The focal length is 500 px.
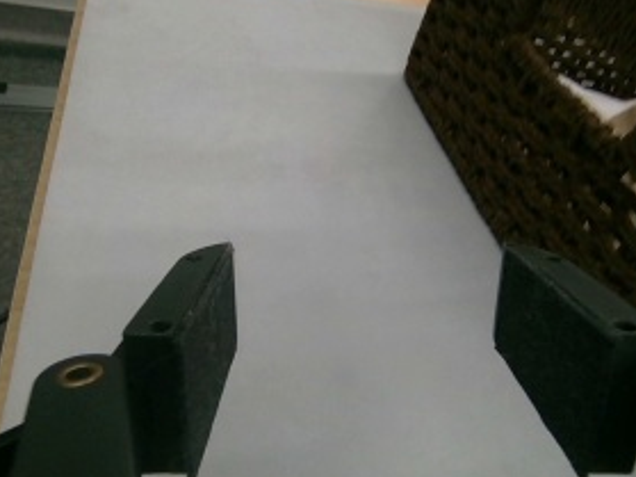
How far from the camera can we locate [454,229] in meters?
0.25

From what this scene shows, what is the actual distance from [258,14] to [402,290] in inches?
9.57

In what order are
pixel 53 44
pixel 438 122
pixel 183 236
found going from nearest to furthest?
1. pixel 183 236
2. pixel 438 122
3. pixel 53 44

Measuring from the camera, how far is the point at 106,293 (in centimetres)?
18.0

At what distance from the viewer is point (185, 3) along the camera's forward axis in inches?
13.49

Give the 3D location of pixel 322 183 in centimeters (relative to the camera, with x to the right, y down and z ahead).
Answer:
(0.2, -2.7, 24.7)

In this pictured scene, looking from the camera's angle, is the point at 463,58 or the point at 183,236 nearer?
the point at 183,236

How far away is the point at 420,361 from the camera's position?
0.19 meters

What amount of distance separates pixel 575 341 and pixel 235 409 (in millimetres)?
116

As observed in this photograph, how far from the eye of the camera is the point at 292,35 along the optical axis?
34.4cm

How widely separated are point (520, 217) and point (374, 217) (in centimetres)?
6.7

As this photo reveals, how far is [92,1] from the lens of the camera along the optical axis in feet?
1.05

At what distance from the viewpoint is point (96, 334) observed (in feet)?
0.55

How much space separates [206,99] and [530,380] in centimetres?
23.3

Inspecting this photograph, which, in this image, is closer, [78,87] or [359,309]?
[359,309]

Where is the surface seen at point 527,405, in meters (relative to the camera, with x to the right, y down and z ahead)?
(0.080, 0.064, 0.187)

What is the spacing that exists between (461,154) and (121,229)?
0.18 metres

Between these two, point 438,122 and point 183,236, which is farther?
point 438,122

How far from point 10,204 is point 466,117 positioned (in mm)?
996

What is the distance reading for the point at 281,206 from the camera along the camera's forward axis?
0.23 m

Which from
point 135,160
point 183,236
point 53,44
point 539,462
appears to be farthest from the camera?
point 53,44

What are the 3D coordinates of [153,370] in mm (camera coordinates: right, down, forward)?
(-23, 19, 69)

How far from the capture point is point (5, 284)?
34.04 inches
